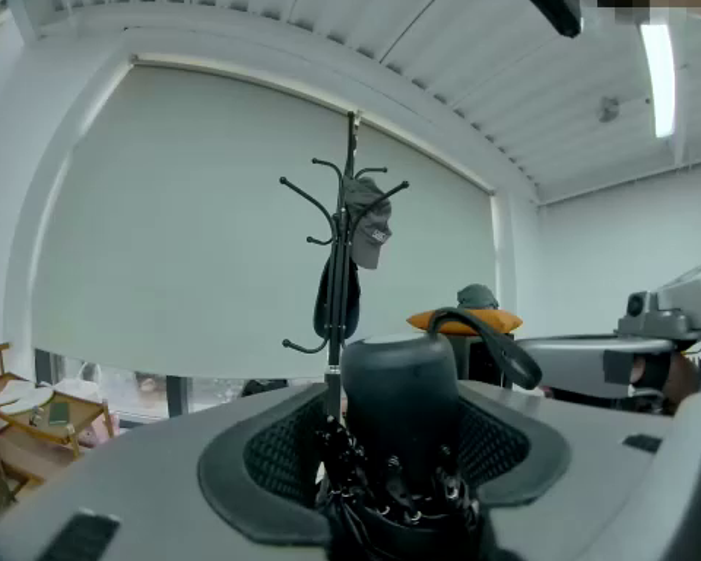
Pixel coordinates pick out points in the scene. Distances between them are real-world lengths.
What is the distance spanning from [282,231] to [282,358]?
0.67 metres

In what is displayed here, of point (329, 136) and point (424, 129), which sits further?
point (424, 129)

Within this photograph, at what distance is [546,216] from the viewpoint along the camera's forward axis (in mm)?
2211

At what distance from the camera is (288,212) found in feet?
3.95

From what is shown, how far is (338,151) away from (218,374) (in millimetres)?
1485

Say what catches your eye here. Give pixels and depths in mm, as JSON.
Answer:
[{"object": "grey cap", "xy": [368, 222], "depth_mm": 624}]

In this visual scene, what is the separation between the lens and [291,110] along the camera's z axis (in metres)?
1.26

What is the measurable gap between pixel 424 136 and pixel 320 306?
171.8cm

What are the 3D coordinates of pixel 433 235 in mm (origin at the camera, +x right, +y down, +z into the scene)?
(640, -355, 1620)

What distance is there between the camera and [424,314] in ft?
3.66

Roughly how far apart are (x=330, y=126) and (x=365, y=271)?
1041 mm

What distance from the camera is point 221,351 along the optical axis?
39.51 inches

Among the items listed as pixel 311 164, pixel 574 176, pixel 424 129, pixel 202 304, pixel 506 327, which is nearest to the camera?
pixel 506 327

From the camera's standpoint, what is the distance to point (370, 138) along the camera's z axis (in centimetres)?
147.7

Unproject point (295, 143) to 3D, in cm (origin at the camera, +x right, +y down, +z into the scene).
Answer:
(-36.3, -84.8, 125.6)

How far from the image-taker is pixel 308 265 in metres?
1.22

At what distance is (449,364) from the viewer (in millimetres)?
70

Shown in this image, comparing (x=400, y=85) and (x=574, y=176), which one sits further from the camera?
(x=574, y=176)
